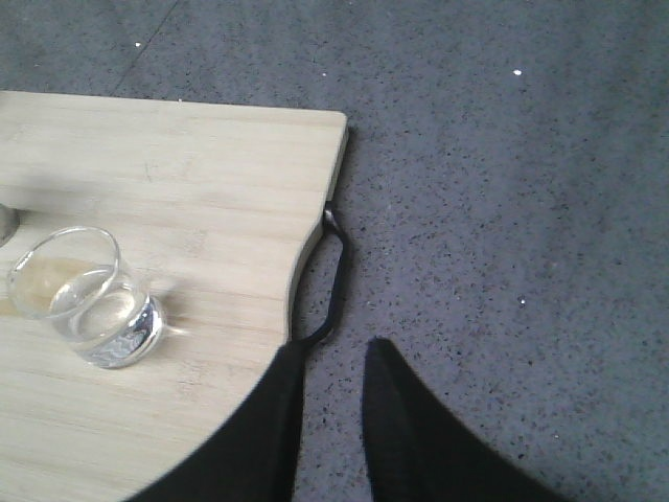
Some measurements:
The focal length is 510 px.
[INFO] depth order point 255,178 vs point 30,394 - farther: Point 255,178
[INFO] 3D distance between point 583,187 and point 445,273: 0.112 metres
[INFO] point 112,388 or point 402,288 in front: Point 112,388
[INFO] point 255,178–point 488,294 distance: 0.163 metres
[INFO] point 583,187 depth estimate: 0.329 metres
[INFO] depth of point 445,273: 0.299 metres
